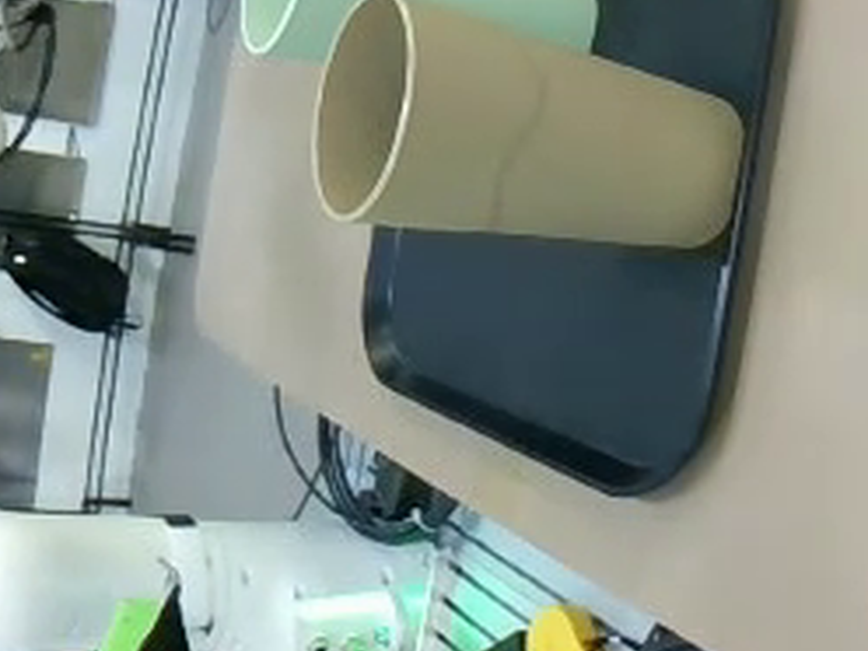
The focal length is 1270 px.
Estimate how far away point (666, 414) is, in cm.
53.4
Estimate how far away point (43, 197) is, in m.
4.103
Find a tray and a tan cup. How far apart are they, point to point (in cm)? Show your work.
Tray: at (565, 348), depth ≈ 60.6 cm
Tan cup: at (474, 127), depth ≈ 43.0 cm
Offset across the image ≈ 9.3 cm
Depth offset = 60.6 − 43.0 = 17.6 cm
Distance = √(offset across the image² + depth offset²) = √(9.3² + 17.6²) = 19.9 cm
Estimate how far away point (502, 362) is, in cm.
65.6
